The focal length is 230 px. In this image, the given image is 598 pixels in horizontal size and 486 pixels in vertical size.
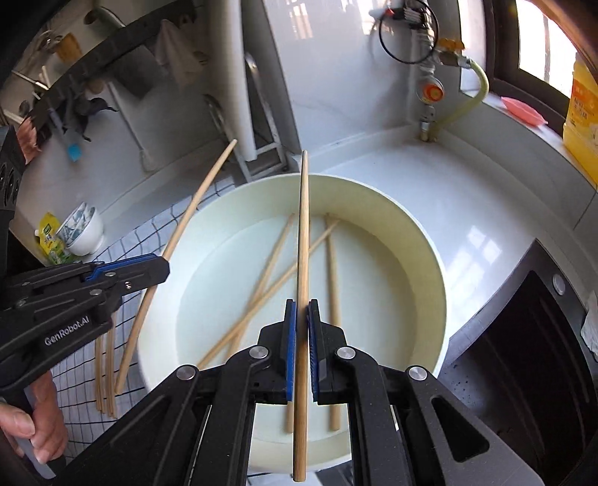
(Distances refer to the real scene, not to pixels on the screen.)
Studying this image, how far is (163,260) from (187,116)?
466mm

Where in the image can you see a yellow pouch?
(51, 239)

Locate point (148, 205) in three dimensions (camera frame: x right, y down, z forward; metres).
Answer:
(-0.372, -0.122, 0.465)

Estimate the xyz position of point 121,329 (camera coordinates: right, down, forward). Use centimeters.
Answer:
(-28.8, 11.9, 27.2)

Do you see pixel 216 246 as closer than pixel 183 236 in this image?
No

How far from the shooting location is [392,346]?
183 mm

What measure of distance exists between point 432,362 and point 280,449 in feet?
0.441

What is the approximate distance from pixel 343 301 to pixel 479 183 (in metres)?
0.345

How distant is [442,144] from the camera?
380 millimetres

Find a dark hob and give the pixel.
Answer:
[523, 354]

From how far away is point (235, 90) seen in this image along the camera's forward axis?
23.7 centimetres

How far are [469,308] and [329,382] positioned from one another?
0.750 ft

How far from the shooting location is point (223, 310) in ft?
0.774

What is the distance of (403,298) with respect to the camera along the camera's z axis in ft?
0.678

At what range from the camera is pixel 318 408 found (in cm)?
16.3

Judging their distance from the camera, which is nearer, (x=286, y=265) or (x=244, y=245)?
(x=286, y=265)

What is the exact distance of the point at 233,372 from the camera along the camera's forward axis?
0.065 meters

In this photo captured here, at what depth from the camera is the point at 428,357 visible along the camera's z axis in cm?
14.0

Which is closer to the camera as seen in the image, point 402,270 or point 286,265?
point 402,270
